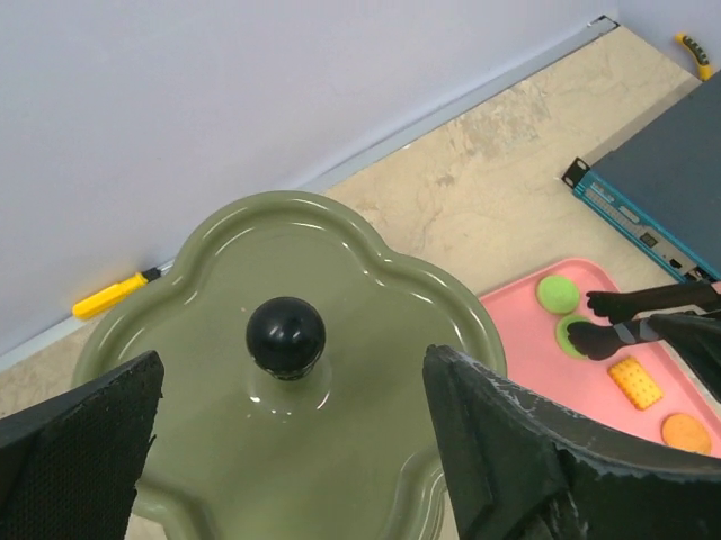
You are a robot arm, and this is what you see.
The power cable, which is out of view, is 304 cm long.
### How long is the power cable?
The power cable is 304 cm long.

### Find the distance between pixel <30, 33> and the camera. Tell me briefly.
About 297 mm.

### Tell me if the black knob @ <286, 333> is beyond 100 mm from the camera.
Yes.

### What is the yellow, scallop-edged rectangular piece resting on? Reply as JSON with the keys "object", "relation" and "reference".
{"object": "yellow scallop-edged rectangular piece", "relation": "on", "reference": "pink tray"}

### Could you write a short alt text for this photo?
A robot gripper reaches over a green lid with a round black knob, beside a pink tray of small items.

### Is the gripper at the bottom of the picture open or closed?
It's open.

